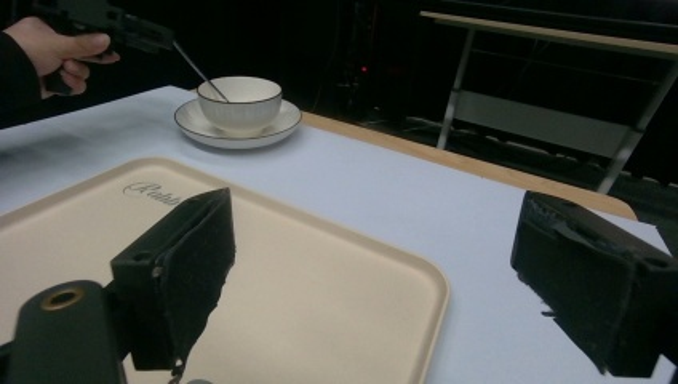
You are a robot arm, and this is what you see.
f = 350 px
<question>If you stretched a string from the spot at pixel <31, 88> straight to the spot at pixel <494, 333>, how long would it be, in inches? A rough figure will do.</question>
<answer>About 19 in apart.</answer>
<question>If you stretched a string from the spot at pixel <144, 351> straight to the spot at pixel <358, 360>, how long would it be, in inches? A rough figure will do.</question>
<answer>About 8 in apart.</answer>
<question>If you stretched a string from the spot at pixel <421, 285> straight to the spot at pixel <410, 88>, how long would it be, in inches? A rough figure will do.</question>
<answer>About 75 in apart.</answer>
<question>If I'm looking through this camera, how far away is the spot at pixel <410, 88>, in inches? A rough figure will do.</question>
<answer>Somewhere near 80 in.</answer>
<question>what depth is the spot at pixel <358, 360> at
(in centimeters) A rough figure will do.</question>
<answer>Approximately 24 cm.</answer>
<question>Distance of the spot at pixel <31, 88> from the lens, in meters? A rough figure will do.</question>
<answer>Roughly 0.35 m from the viewpoint.</answer>
